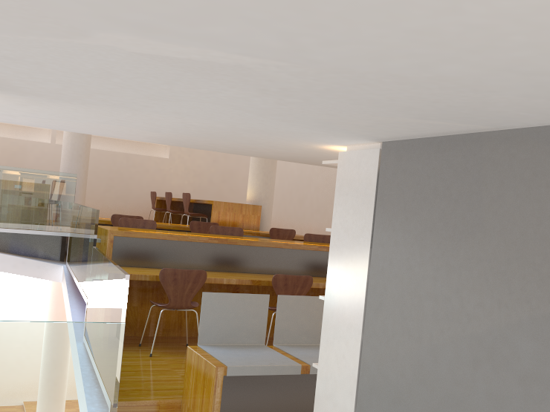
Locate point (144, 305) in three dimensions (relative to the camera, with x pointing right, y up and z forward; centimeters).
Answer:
(-115, -88, 584)

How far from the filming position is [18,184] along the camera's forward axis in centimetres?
830

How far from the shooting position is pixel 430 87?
5.38 ft

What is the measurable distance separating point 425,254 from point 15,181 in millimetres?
6958

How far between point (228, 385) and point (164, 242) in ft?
6.89

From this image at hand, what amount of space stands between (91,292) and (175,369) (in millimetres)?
1155

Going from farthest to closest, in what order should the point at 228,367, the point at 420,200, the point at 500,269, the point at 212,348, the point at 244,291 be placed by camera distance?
the point at 244,291, the point at 212,348, the point at 228,367, the point at 420,200, the point at 500,269

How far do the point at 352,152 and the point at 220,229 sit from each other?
423 centimetres

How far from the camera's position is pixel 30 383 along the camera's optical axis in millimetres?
3575

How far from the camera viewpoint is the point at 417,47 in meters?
1.29

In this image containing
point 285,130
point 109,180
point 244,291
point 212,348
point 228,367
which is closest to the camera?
point 285,130

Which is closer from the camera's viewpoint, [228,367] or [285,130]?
[285,130]

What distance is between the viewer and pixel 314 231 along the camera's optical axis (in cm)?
1193

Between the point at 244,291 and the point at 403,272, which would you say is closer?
the point at 403,272

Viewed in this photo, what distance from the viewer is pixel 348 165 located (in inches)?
120

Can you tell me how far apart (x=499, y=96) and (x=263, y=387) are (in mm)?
3037

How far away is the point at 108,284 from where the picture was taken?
449cm

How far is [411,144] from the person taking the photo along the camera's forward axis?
2622mm

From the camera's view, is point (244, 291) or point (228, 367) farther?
point (244, 291)

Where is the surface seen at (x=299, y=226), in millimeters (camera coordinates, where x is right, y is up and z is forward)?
(459, -396, 12501)

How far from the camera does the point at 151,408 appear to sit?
13.0 ft

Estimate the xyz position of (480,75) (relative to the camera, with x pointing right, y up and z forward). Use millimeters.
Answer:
(456, 290, 1458)

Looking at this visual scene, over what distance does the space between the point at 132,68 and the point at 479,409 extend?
152cm
